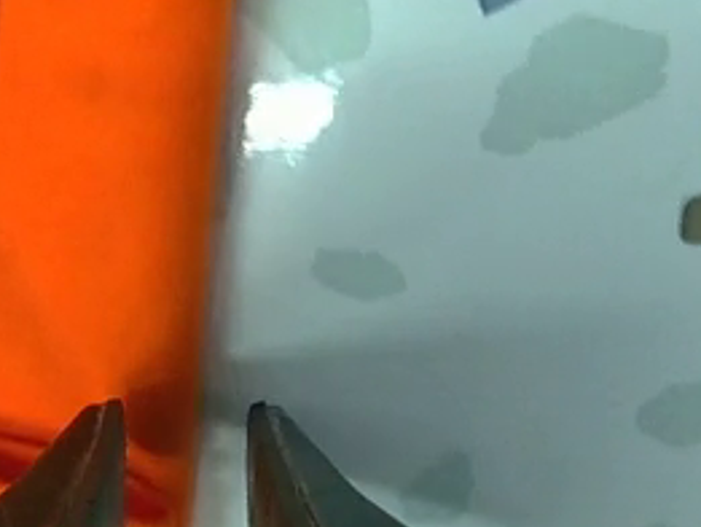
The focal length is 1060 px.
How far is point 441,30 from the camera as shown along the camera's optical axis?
0.120 metres

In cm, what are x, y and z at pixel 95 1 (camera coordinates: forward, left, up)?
(12.2, 3.0, 3.1)

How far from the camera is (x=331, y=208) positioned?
132 millimetres

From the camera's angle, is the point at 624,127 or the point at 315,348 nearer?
the point at 624,127

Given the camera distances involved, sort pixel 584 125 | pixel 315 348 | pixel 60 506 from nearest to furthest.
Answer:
pixel 60 506
pixel 584 125
pixel 315 348

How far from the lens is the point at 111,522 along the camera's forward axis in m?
0.132

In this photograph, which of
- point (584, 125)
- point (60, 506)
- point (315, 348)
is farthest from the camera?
point (315, 348)

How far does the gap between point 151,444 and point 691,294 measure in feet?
0.244

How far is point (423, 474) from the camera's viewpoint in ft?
0.480

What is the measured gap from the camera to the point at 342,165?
13.0cm

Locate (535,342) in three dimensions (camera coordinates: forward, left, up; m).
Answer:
(0.133, -0.022, -0.010)

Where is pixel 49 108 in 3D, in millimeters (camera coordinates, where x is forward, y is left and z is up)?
(130, 38, 19)

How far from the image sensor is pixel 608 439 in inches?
5.36

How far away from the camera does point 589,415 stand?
13.5 centimetres

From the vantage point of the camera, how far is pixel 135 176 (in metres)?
0.131

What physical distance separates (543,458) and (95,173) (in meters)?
0.068

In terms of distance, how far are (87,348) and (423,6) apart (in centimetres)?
6.4

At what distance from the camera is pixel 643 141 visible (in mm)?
119

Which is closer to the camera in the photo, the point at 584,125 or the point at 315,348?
the point at 584,125

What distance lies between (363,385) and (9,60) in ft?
0.204

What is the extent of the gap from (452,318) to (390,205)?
0.016m

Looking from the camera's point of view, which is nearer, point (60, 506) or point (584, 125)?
point (60, 506)

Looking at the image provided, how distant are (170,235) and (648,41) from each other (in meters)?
0.060
